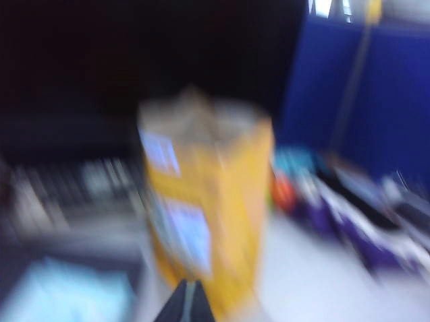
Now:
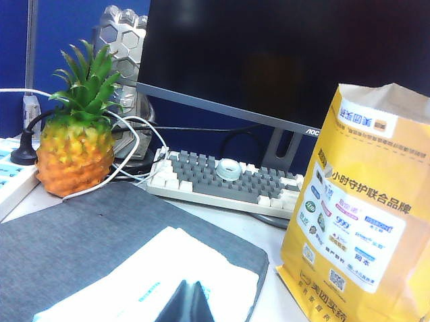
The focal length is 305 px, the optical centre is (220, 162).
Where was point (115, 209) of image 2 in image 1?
out of view
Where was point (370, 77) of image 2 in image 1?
[195, 76]
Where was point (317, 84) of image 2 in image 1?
[152, 90]
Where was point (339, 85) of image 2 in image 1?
[145, 116]
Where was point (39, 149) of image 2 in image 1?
out of view
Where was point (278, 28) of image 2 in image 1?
[99, 49]
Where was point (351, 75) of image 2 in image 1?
[179, 77]
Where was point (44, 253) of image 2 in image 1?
out of view
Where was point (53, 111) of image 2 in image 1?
out of view
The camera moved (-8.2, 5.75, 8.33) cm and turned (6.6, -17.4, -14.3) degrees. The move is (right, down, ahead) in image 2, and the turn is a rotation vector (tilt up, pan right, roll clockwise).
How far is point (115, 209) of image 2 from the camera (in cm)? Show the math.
Same point in image 1: out of view, so can't triangulate
Depth by eye ≈ 42.4 cm
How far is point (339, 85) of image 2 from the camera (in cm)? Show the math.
Same point in image 1: (145, 116)
Lens distortion: small
Corrected for the turn = (145, 116) rotated by (-6.6, 17.4, 14.3) degrees = (247, 147)
Disparity in x = 247 - 339 = -92 px
Pixels from centre = 247 - 220 = 27 px
Depth = (focal length × move right - pixels from centre × move ahead) / disparity = (305 × (-8.2) - 27 × 8.33) / (-92) = (-2501 - 224.91) / (-92) = -2725.91 / (-92) = 29.6 cm
